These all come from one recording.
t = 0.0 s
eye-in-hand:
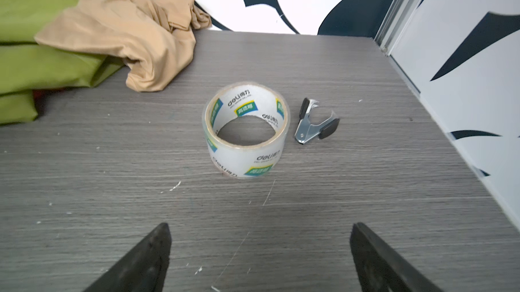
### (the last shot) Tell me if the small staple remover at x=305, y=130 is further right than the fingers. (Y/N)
Y.

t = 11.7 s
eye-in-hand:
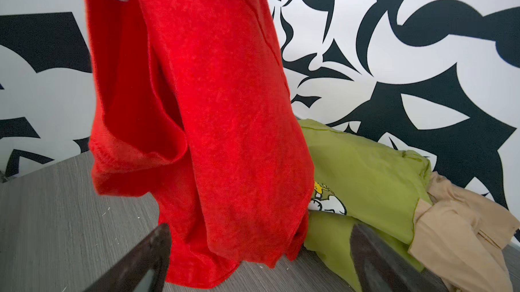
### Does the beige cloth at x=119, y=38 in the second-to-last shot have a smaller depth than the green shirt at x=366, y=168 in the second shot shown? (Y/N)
Y.

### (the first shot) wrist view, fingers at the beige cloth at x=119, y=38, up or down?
Up.

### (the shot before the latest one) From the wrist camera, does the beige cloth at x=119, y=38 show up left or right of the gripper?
Left.

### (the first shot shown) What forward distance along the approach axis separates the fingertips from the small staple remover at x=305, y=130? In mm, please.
136 mm.

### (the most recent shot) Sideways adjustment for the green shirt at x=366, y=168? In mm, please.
205 mm right.

